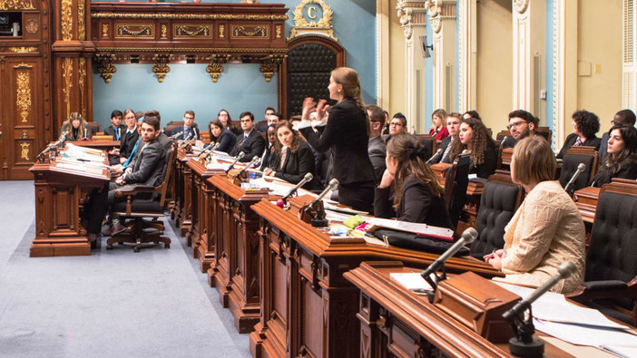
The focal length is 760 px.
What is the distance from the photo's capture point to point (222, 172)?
6.05 metres

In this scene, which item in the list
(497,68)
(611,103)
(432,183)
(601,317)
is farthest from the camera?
(497,68)

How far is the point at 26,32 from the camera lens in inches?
568

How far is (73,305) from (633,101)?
6772mm

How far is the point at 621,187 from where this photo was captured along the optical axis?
322 centimetres

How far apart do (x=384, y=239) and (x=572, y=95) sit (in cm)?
717

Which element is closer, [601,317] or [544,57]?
[601,317]

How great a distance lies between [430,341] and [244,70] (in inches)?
560

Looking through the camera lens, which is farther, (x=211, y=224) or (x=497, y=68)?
(x=497, y=68)

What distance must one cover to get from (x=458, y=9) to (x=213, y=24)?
4934 millimetres

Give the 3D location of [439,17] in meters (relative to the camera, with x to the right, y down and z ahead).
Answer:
(2.05, -2.74, 12.83)

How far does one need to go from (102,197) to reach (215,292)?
89.1 inches

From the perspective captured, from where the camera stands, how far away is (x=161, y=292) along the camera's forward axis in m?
5.50

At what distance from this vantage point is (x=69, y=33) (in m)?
14.2

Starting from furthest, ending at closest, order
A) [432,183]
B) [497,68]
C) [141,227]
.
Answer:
[497,68], [141,227], [432,183]

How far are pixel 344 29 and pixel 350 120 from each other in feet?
41.8

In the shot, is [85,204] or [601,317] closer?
[601,317]

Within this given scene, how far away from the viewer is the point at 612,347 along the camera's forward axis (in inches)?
68.1

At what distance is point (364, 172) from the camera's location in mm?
4285

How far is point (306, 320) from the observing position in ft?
10.0

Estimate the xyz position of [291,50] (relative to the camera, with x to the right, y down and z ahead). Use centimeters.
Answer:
(-57, -276, 1625)

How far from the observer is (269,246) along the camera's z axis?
148 inches

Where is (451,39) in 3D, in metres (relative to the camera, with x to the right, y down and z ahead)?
(2.24, -2.35, 12.75)
